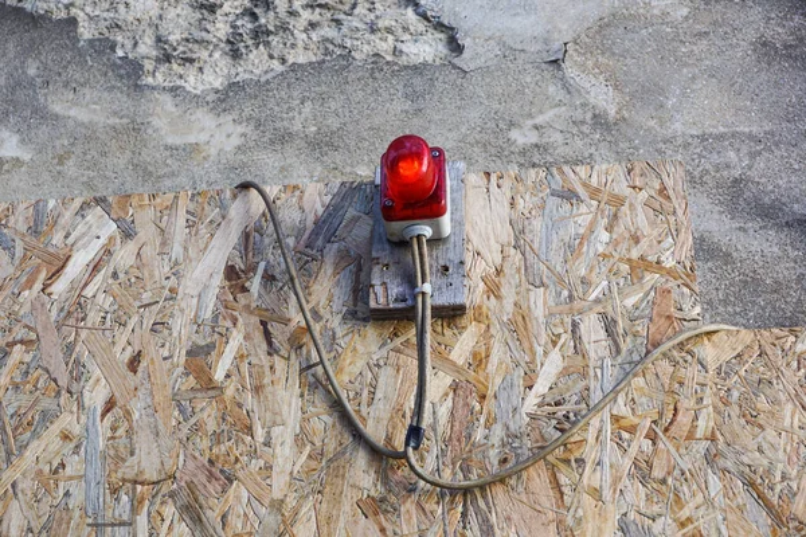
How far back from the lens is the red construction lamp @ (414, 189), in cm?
Its depth is about 149.0 cm.
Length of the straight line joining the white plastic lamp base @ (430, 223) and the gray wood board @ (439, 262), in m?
Around 0.055 m, point to point.
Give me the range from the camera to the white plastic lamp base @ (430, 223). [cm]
152.3 cm.
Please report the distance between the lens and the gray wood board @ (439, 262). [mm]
I'd say 1545 mm.
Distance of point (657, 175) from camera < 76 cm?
no
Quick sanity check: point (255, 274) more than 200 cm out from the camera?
no
